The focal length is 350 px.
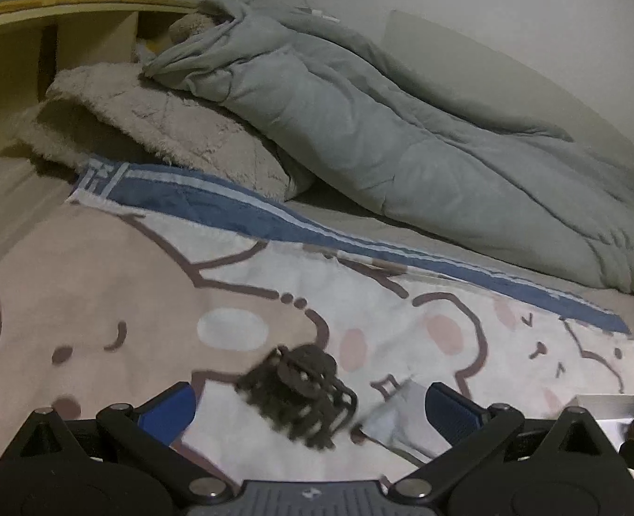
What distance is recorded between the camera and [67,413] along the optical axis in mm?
183

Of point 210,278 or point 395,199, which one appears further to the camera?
point 395,199

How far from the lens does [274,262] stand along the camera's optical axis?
378 millimetres

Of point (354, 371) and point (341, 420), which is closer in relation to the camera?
point (341, 420)

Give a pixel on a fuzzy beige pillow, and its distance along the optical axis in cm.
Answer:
(162, 127), 40.5 cm

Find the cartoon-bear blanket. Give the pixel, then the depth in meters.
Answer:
(92, 290), 0.281 meters

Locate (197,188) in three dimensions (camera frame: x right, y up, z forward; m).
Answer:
(-0.148, 0.090, 0.415)

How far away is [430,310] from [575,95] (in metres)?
1.09

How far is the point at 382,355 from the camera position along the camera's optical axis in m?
0.32

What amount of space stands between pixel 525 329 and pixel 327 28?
68.7 cm

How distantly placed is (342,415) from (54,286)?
0.29 meters

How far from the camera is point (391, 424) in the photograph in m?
0.26

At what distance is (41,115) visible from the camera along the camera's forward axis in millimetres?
401

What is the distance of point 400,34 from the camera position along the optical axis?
33.72 inches

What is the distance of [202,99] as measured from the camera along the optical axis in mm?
438

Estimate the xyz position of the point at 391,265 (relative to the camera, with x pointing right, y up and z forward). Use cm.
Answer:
(8.5, -0.7, 39.3)

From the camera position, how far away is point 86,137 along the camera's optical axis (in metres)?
0.42

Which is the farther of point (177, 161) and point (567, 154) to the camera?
point (567, 154)

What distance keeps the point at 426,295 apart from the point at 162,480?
358 millimetres

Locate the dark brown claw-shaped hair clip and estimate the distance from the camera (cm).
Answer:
[300, 396], 23.3 cm
